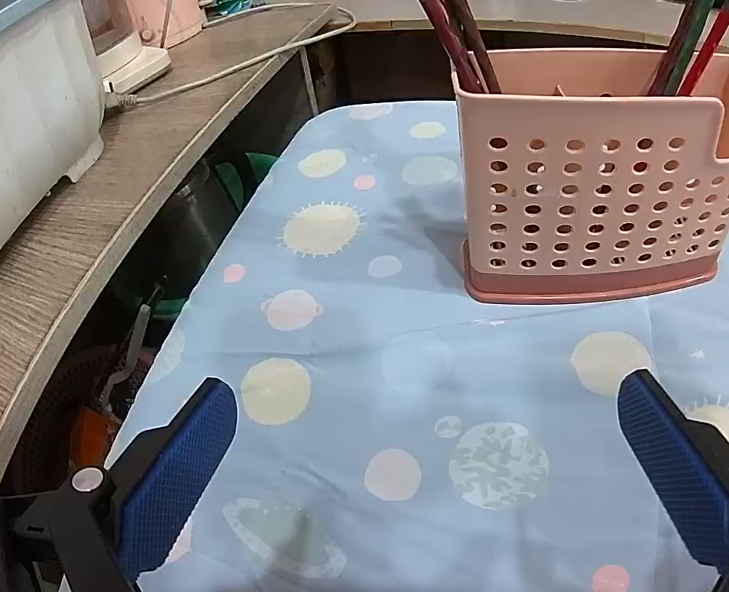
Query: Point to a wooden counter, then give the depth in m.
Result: (117, 218), 0.322 metres
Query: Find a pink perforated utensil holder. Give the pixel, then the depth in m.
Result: (602, 195), 0.222 metres
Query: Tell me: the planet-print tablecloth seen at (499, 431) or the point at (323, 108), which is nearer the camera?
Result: planet-print tablecloth seen at (499, 431)
